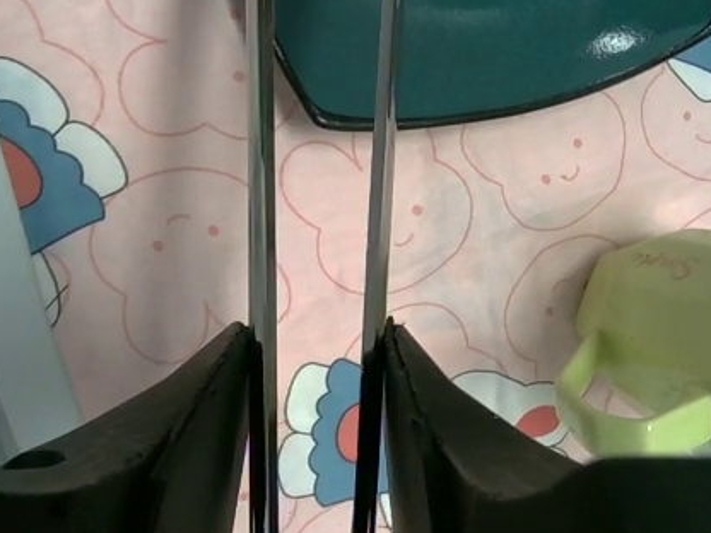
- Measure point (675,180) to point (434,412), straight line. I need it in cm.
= 24.3
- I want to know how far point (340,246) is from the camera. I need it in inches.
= 10.2
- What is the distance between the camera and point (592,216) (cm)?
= 28.4
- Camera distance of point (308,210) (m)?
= 0.253
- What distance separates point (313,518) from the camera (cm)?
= 27.8
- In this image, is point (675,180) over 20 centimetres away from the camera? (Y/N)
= Y.
